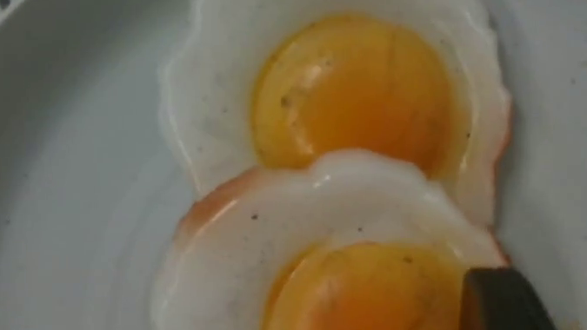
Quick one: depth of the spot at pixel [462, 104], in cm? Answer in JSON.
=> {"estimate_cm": 15.7}
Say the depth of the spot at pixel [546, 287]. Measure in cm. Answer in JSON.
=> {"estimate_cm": 16.3}
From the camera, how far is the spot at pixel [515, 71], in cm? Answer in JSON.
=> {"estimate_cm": 16.1}
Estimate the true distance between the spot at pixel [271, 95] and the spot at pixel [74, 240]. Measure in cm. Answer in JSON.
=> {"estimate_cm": 5.2}
